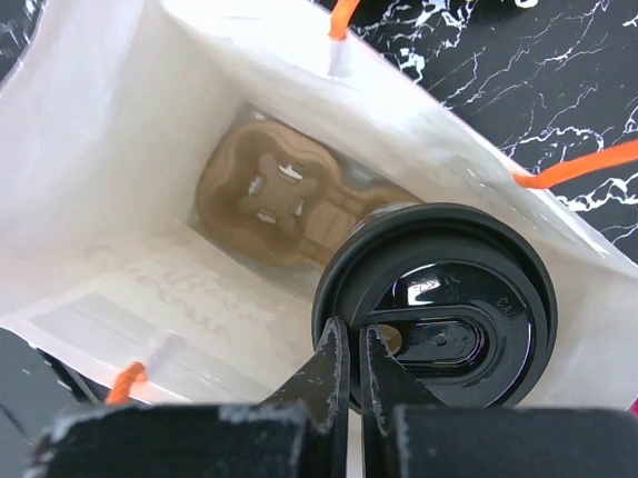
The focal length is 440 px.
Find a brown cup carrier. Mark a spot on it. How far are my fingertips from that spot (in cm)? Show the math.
Where the fingertips would meet: pixel (354, 328), depth: about 14.9 cm
Brown cup carrier: pixel (275, 200), depth: about 38.8 cm
Forward = object depth - fingertip depth = 38.8 - 14.9 = 23.9 cm
Right of the fingertips: about -7.4 cm
Down from the fingertips: about -8.2 cm
Total distance = sqrt(forward^2 + right^2 + down^2) = sqrt(23.9^2 + (-7.4)^2 + (-8.2)^2) = 26.3 cm
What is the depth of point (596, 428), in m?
0.03
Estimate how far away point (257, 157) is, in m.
0.37
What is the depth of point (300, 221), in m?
0.38
